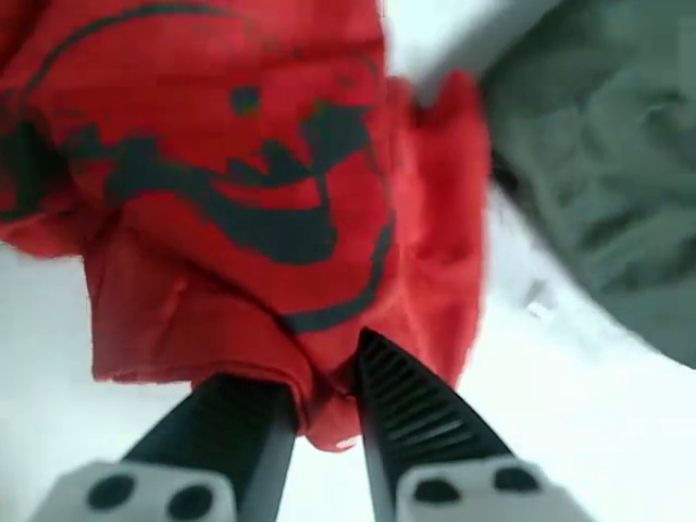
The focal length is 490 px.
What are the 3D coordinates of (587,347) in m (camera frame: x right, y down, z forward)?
(0.131, 0.050, 0.265)

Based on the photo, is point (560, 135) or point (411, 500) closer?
point (411, 500)

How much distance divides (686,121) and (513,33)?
0.089m

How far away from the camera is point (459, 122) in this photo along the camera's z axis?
7.40 inches

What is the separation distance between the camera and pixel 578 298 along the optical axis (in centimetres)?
25.5

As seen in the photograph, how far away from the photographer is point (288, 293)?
11.8 cm

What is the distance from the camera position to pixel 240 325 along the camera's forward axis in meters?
0.109

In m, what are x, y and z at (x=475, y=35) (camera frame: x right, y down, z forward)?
(0.064, -0.105, 0.239)

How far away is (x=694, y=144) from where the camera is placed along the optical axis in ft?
0.743

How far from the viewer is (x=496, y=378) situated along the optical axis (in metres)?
0.250

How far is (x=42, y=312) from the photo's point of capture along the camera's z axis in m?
0.190

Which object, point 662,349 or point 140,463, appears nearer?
point 140,463

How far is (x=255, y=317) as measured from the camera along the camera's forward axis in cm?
11.2

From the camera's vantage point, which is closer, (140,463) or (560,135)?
(140,463)

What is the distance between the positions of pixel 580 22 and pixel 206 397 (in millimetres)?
211

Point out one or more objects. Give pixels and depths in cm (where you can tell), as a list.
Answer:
- red shirt [238,163]
- green shirt [609,163]: 21.9 cm

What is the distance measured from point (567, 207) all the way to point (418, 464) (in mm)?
161

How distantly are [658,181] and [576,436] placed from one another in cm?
13.9
